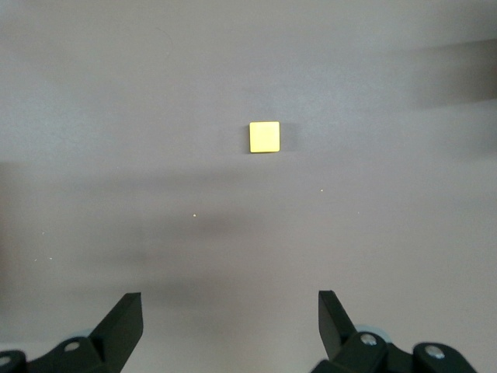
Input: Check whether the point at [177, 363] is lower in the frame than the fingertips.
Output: yes
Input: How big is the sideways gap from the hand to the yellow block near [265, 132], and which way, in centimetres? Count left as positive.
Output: -3.9
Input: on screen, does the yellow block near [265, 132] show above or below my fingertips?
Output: above
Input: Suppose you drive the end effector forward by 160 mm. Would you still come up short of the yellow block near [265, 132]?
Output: yes
